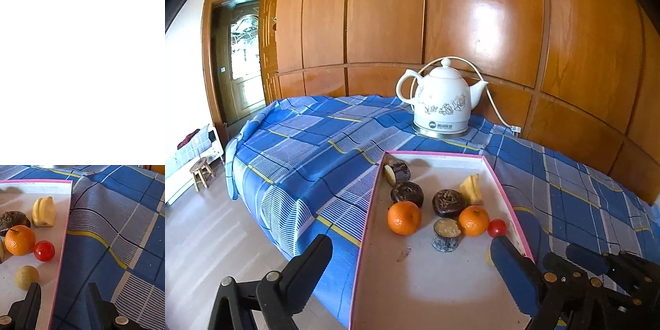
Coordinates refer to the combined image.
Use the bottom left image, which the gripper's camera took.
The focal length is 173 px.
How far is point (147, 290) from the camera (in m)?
0.19
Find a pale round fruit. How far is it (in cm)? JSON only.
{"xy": [26, 277], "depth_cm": 17.8}
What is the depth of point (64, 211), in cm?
28.6
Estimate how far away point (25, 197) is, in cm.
32.5
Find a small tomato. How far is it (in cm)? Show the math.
Position in the image: (44, 250)
Edge pixels: (34, 256), (54, 246)
Span in the image = √((54 - 34)² + (256 - 246)²) = 22 px
Actual span ≈ 2.6 cm
Distance = focal length · actual span / span in the image = 173 · 2.6 / 22 = 20.4 cm
